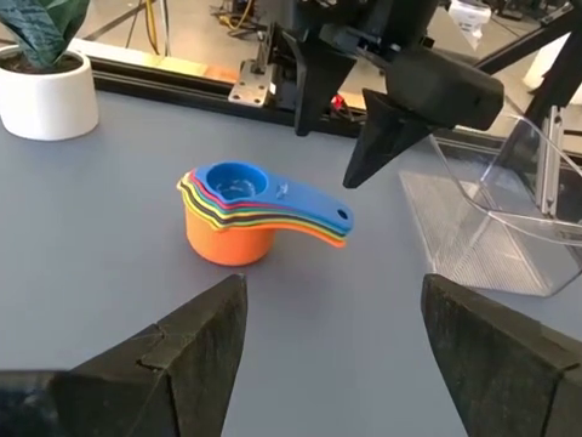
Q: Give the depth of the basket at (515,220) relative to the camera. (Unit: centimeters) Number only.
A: 29
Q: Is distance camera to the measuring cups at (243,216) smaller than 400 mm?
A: yes
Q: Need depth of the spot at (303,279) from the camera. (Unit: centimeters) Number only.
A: 34
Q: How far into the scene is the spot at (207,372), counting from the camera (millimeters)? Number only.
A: 75
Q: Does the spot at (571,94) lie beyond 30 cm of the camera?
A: yes
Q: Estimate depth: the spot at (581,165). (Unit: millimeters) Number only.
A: 614
